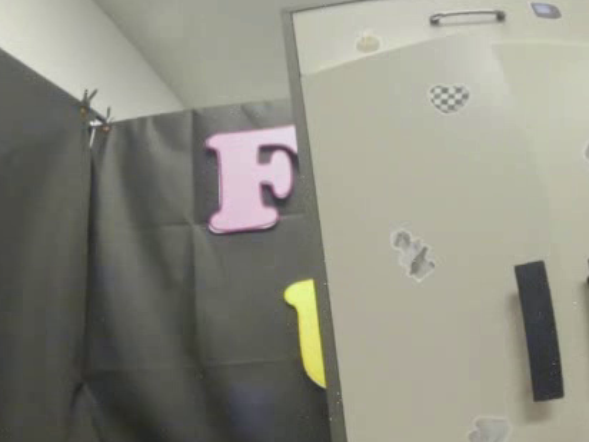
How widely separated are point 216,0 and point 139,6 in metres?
0.40

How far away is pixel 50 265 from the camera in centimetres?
93.8

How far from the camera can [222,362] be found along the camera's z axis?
2.574 ft

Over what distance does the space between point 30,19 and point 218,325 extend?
1.69m

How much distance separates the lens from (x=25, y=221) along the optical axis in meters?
0.90

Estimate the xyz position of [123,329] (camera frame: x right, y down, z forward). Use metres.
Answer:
(-0.352, 0.247, 0.866)

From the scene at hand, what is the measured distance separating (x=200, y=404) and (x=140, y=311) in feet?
0.80

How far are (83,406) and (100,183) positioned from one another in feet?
1.89

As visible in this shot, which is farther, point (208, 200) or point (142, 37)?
point (142, 37)

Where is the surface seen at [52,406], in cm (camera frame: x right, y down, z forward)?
(-52.7, 44.1, 80.8)

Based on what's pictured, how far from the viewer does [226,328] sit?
806mm

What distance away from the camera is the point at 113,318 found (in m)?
0.88

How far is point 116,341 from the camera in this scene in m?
0.86

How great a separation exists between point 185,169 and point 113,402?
0.58 meters

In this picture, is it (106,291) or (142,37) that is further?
(142,37)

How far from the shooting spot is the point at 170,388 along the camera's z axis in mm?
820

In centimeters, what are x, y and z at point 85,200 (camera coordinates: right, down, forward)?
(-53.3, -6.7, 107.9)

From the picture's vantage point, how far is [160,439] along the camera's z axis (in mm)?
787

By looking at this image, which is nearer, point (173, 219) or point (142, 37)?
point (173, 219)

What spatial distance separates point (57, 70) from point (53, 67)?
27 mm

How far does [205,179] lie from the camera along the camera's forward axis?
0.94 metres
